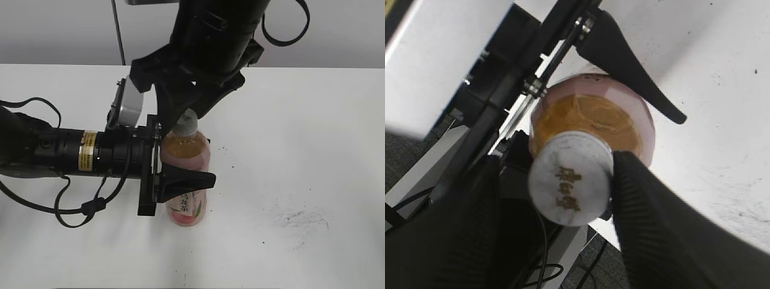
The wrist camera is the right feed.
In the wrist camera image, what side-to-side and up-down translation aligns the tool tip with the cap at (570, 187)? (in centimeters) -> 0.5 centimeters right; 0.2 centimeters down
How far back from the lens is the cap at (570, 187)? (in centimeters) -> 12.0 centimeters
